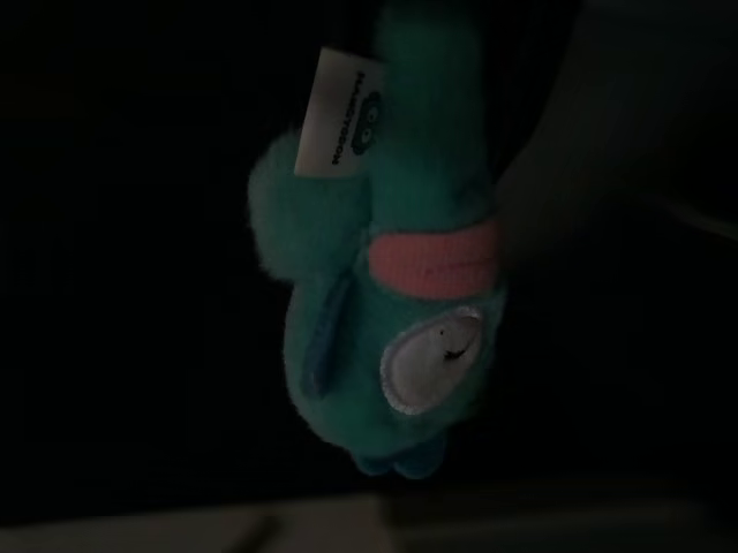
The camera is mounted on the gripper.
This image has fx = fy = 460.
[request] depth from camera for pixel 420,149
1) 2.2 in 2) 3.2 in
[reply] 2
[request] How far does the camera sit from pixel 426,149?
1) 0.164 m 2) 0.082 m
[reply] 2
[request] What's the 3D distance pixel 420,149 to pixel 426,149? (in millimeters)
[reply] 1 mm.
